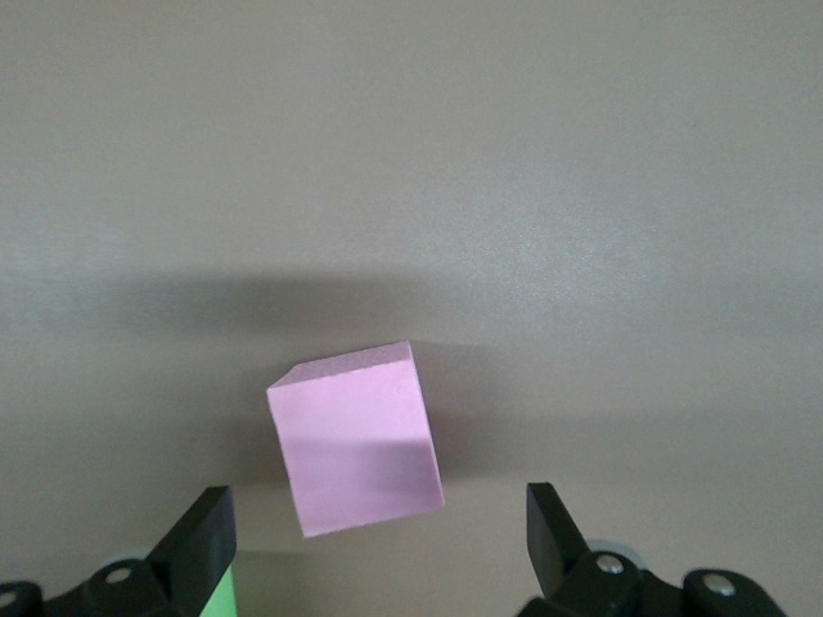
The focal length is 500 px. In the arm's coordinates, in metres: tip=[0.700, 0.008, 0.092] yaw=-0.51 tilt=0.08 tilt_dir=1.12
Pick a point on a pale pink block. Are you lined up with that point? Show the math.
Pale pink block: at (347, 411)
Going straight down, the gripper lands at: (387, 456)
Offset right in the picture ≈ -0.016 m
Offset up in the picture ≈ 0.018 m
Picture right, in the arm's axes = (cos(yaw), sin(yaw)) = (cos(-0.51), sin(-0.51)) = (0.873, -0.488)
Picture up, in the arm's axes = (-sin(yaw), cos(yaw)) = (0.488, 0.873)
Move = offset right * picture right + offset up * picture up = -0.016 * (0.873, -0.488) + 0.018 * (0.488, 0.873) = (-0.005, 0.024) m
Goal = tip + move = (0.700, 0.008) + (-0.005, 0.024) = (0.695, 0.032) m
Distance to move = sqrt((-0.005)^2 + 0.024^2) = 0.025 m
Lined up (within 0.02 m)? 0.025 >= 0.02, so no
